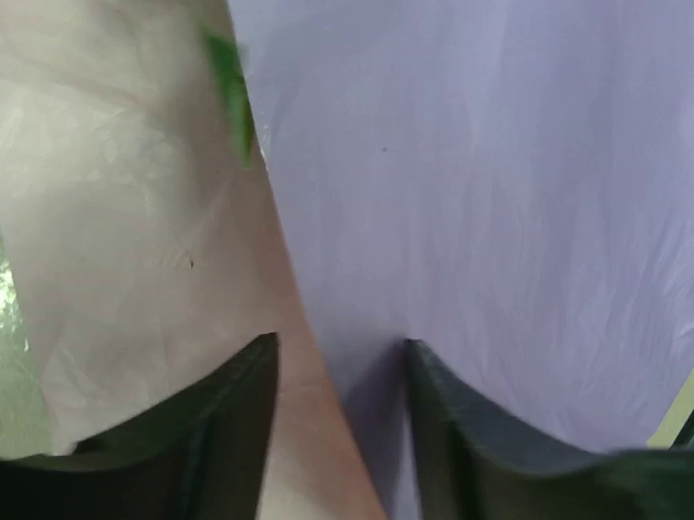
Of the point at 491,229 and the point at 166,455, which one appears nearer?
the point at 166,455

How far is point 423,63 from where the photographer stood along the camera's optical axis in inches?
5.76

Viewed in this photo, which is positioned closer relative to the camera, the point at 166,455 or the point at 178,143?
the point at 166,455

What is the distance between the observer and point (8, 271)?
0.496ft

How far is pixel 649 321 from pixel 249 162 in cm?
21.1

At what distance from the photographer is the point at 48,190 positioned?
0.494ft

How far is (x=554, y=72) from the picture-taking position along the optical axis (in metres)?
0.18

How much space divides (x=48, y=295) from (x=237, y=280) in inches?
2.25

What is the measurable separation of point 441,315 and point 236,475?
9.2cm

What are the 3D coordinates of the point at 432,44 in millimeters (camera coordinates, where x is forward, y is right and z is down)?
(147, 25, -64)

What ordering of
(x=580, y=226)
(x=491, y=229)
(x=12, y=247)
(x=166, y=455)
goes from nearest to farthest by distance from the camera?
1. (x=166, y=455)
2. (x=12, y=247)
3. (x=491, y=229)
4. (x=580, y=226)

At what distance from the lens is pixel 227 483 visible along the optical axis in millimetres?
93

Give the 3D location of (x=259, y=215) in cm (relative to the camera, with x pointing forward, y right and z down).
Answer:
(17.3, -3.0, -1.5)

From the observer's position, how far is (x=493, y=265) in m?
0.18

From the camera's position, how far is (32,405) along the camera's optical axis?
161 millimetres

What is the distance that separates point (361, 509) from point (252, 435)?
0.403ft

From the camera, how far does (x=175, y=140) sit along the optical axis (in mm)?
159

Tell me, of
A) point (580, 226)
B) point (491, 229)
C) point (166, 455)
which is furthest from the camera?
point (580, 226)

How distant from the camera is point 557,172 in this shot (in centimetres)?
19.0

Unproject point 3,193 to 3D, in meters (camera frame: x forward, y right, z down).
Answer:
(0.147, -0.099, -0.019)

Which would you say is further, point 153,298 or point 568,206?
point 568,206

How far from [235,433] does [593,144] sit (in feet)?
0.57

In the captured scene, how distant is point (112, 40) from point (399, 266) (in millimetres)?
108
